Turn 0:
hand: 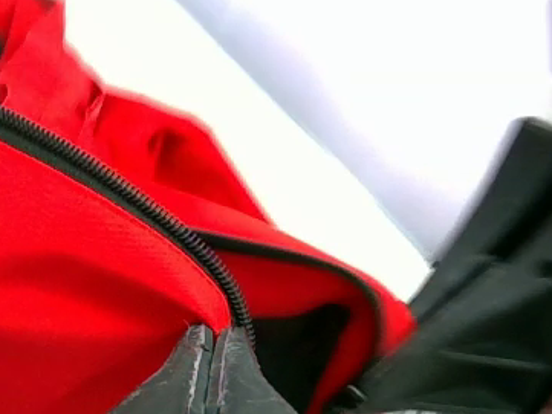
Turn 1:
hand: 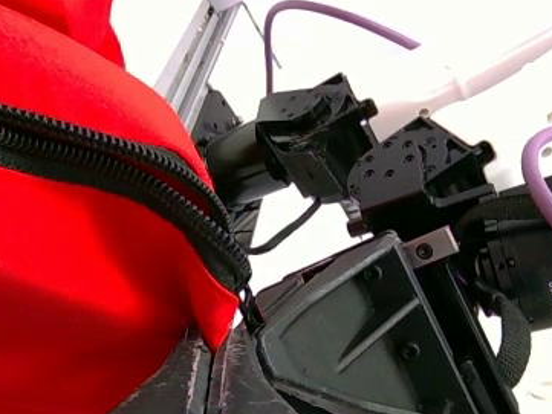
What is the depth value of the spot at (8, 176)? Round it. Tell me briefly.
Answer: About 12 centimetres from the camera.
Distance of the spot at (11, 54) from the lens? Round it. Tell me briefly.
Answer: Approximately 12 centimetres.
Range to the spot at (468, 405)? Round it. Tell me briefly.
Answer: Close to 21 centimetres.
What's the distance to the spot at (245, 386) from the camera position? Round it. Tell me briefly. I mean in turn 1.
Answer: Somewhere near 10 centimetres.
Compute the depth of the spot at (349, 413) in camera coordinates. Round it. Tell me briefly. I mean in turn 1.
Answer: Looks like 17 centimetres.
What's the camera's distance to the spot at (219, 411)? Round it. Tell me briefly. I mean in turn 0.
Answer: It's about 9 centimetres away.
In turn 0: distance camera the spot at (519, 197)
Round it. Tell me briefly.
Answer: It's about 22 centimetres away.
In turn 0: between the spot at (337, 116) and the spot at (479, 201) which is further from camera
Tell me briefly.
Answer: The spot at (337, 116) is deeper.
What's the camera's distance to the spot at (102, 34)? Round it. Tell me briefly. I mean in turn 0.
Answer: 65 centimetres.
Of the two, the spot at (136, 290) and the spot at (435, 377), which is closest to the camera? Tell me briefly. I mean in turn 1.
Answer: It looks like the spot at (136, 290) is nearer.
